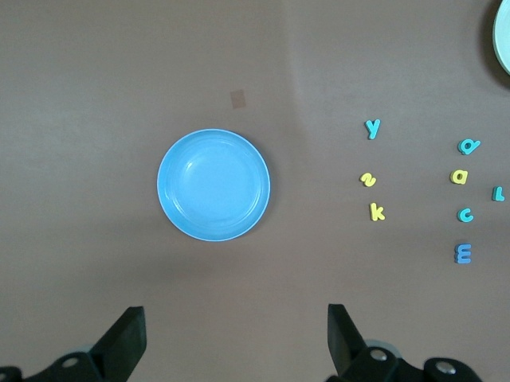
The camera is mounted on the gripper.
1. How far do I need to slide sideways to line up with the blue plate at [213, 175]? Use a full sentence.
Compared with the fingertips, the blue plate at [213, 175] sits off to the side by 7.0 centimetres left.
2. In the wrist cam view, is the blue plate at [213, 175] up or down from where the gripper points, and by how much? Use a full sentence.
The up/down offset of the blue plate at [213, 175] from the tool axis, in the gripper frame, is 6.2 centimetres up.
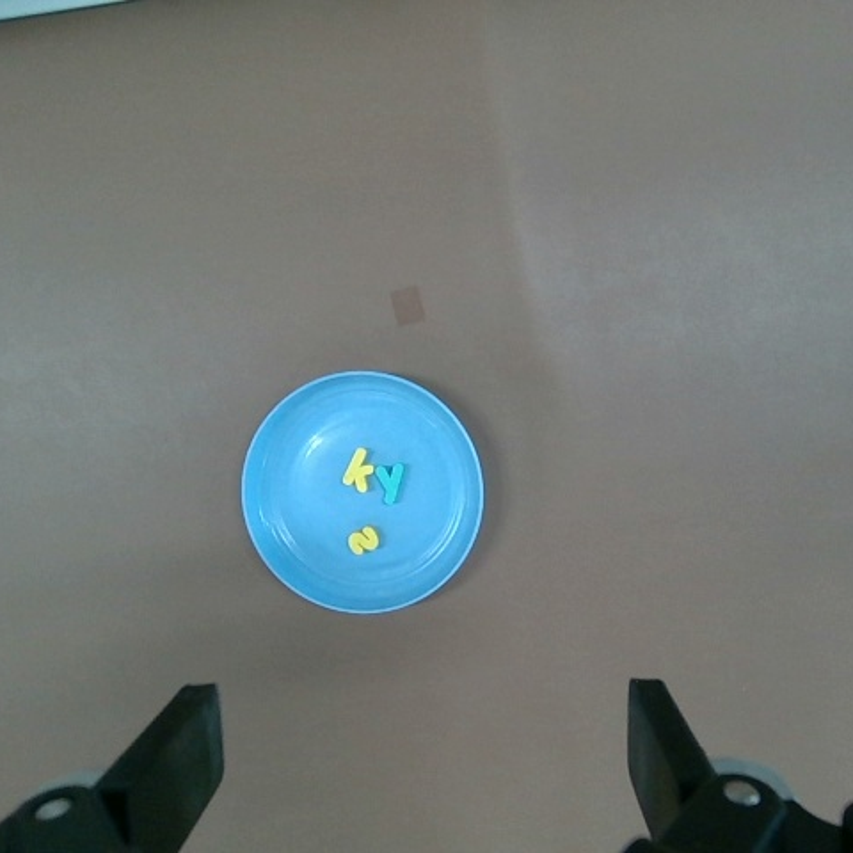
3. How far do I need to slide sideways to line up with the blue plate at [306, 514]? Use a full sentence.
Compared with the fingertips, the blue plate at [306, 514] sits off to the side by 12.9 centimetres left.
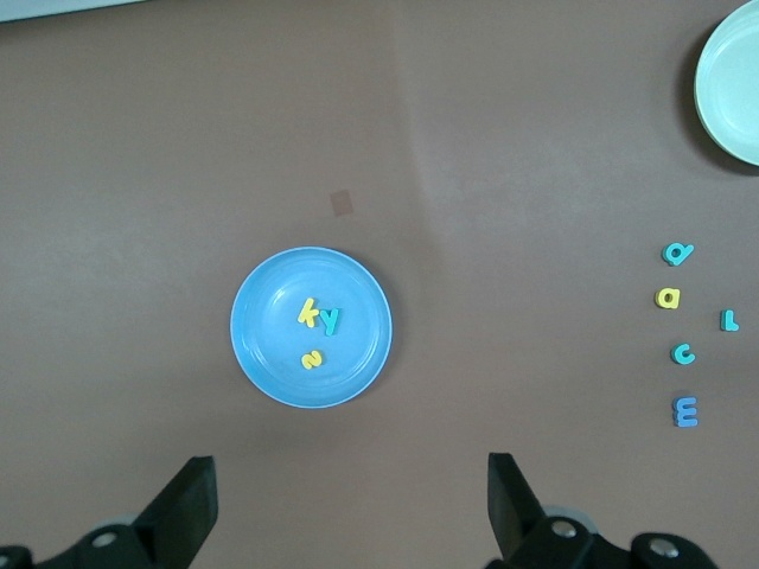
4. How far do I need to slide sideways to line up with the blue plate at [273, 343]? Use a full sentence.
Compared with the fingertips, the blue plate at [273, 343] sits off to the side by 12.9 centimetres left.
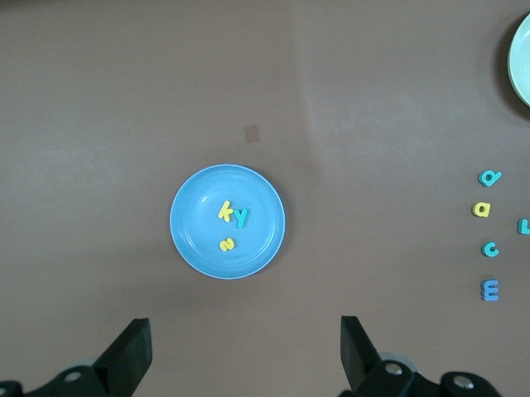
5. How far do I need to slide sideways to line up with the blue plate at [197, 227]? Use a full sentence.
Compared with the fingertips, the blue plate at [197, 227] sits off to the side by 11.4 centimetres left.
